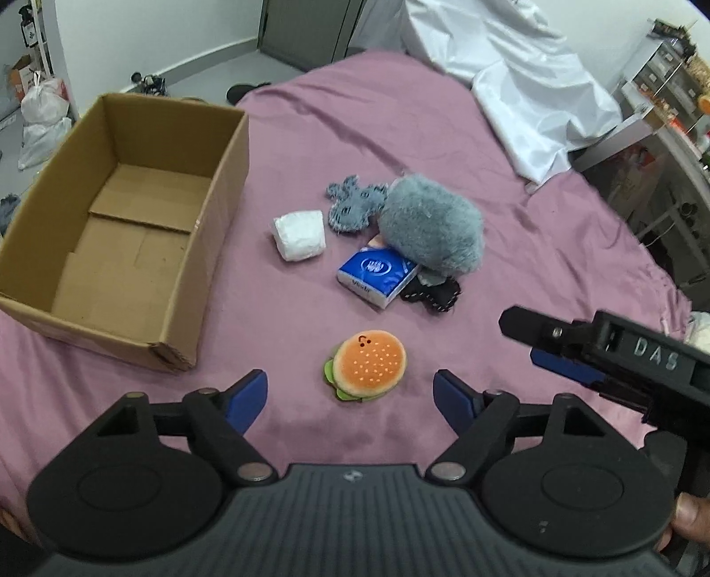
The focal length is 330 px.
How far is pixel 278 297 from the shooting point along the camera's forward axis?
0.856 ft

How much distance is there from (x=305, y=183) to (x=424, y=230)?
14.0 centimetres

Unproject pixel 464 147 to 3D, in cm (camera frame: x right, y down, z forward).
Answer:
(15.7, -20.8, 40.9)

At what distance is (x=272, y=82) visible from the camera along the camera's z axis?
3.593 feet

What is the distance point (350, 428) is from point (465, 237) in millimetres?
165

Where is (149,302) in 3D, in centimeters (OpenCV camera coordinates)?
(-16.1, 0.5, 22.7)

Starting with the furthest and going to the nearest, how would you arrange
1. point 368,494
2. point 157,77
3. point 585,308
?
point 157,77 > point 585,308 > point 368,494

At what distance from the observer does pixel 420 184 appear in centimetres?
24.8

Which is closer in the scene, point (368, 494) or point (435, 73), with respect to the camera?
point (368, 494)

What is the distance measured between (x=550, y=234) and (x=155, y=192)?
0.461 metres

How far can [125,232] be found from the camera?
24.1cm

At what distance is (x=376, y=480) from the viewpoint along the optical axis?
58mm

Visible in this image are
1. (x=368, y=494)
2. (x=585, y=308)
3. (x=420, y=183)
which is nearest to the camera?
(x=368, y=494)

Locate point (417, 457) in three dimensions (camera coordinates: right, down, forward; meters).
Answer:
(0.049, 0.121, 0.224)

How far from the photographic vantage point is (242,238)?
0.905 ft

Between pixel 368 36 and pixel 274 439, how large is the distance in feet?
2.749

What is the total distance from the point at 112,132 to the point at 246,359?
9.73 inches

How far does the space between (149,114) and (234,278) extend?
166 millimetres

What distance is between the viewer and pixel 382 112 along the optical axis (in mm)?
397

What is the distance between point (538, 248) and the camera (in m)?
0.356

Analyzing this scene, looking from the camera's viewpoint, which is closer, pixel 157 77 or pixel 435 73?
pixel 435 73

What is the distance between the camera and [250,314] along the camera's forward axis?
0.250 meters
